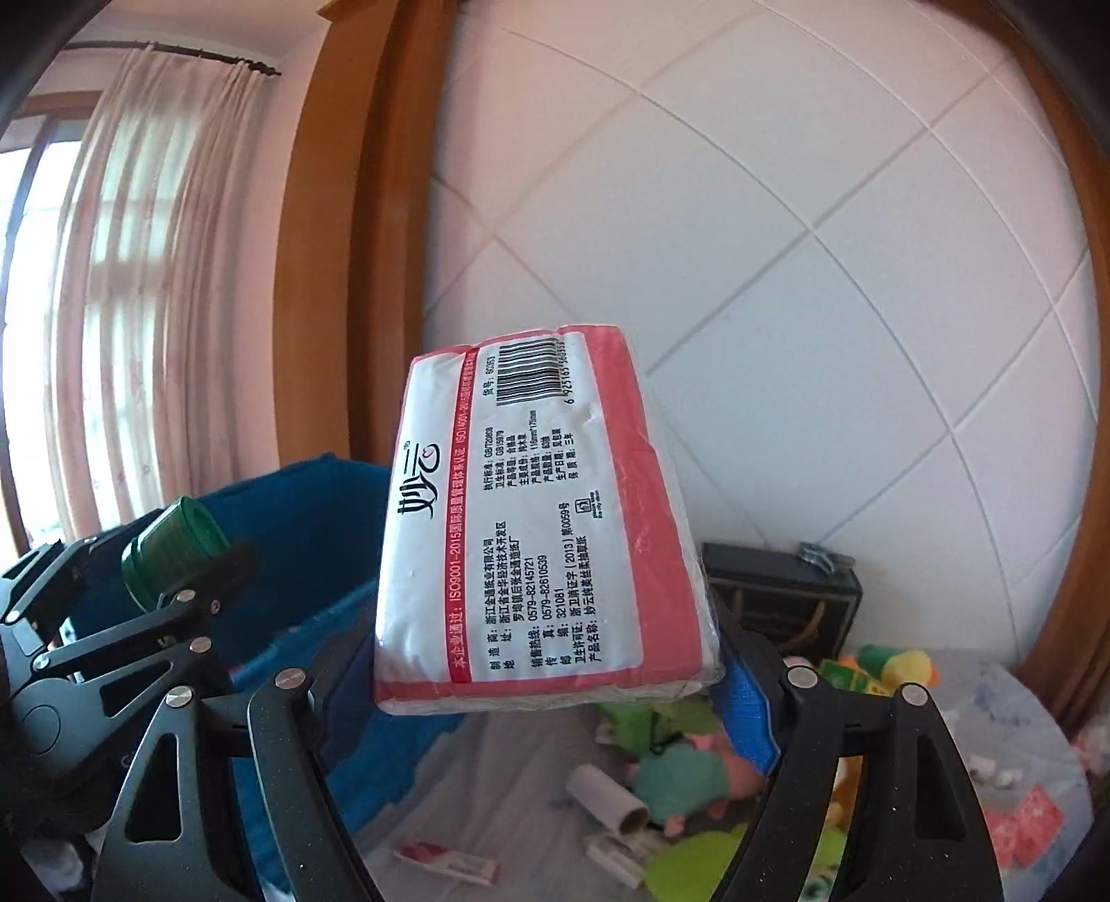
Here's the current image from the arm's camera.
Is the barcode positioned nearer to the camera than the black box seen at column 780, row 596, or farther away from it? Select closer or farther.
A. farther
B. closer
B
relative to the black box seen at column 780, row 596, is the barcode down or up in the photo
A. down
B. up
B
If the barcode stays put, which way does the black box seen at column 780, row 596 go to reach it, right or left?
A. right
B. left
B
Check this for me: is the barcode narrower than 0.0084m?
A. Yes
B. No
B
